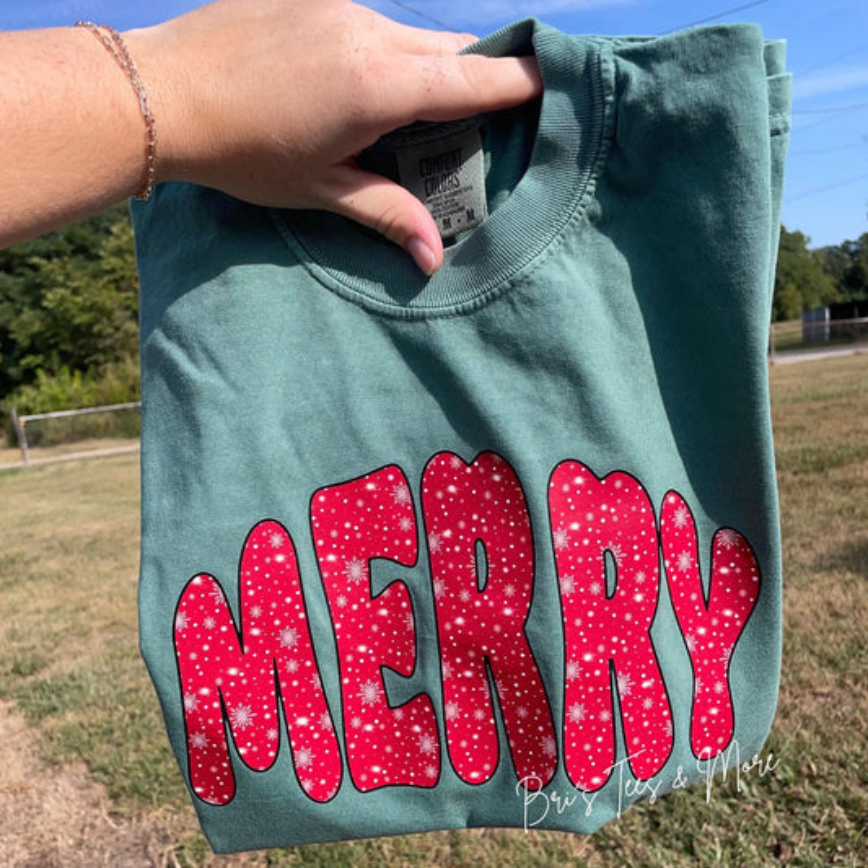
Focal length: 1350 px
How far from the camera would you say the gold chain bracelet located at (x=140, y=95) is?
0.451 m
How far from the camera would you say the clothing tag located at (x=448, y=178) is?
0.504 m
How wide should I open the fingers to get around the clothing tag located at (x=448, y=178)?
0.036 m
